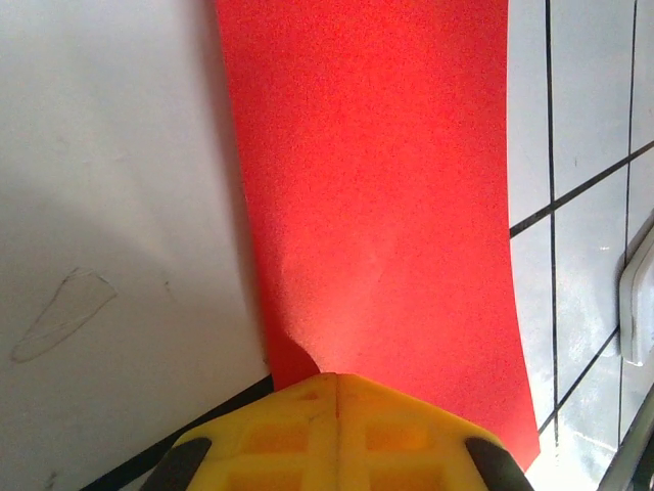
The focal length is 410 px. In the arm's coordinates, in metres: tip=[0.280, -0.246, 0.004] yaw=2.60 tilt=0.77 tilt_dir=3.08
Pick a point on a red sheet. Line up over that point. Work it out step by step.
Red sheet: pixel (369, 104)
Going straight down, the gripper lands at: (329, 394)
Offset right in the image ≈ 0.009 m
Offset up in the image ≈ 0.066 m
Image right, in the arm's axes = (cos(yaw), sin(yaw)) = (cos(2.60), sin(2.60)) = (-0.857, 0.516)
Image up, in the arm's axes = (-sin(yaw), cos(yaw)) = (-0.516, -0.857)
Move = offset right × image right + offset up × image up = 0.009 × (-0.857, 0.516) + 0.066 × (-0.516, -0.857) = (-0.042, -0.052) m
Goal = tip + move = (0.280, -0.246) + (-0.042, -0.052) = (0.238, -0.298) m
Length of the move = √((-0.042)² + (-0.052)²) = 0.067 m
Lined up before moving (within 0.02 m)? 0.067 ≥ 0.02, so no
